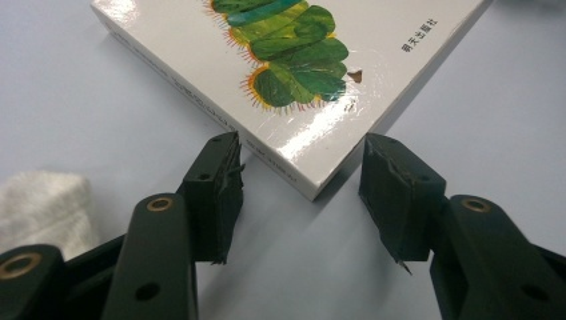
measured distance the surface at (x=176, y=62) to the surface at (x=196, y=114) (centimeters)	2.4
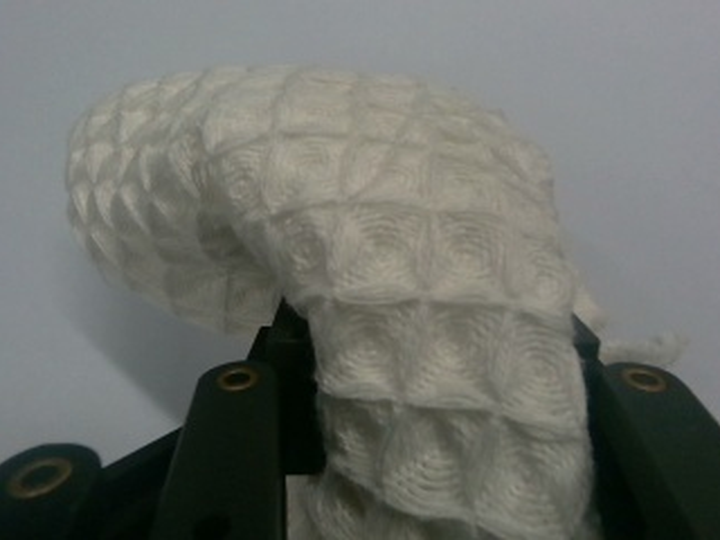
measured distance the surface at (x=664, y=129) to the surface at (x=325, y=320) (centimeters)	20.9
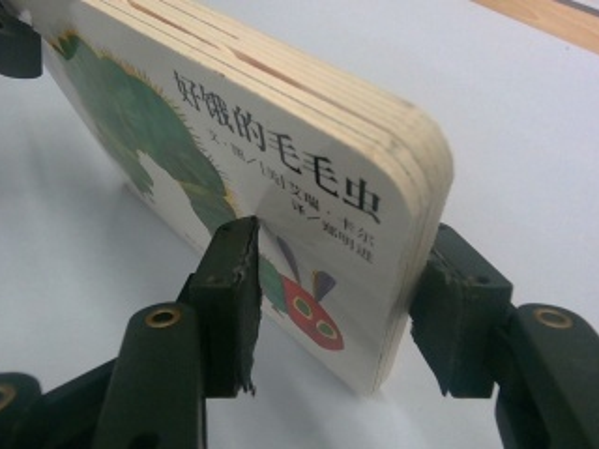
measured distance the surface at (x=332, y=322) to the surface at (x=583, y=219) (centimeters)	16.8
